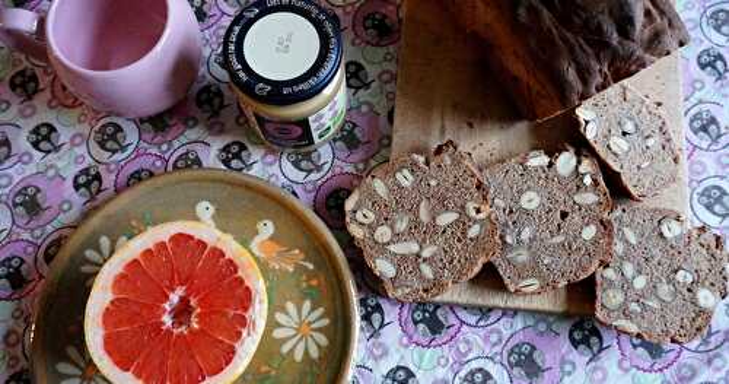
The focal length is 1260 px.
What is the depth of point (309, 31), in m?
0.687
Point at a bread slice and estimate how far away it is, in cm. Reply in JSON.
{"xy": [423, 222], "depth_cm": 71.7}
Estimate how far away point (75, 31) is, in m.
0.731
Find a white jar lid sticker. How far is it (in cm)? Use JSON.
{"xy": [282, 45], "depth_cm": 68.3}
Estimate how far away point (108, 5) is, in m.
0.742
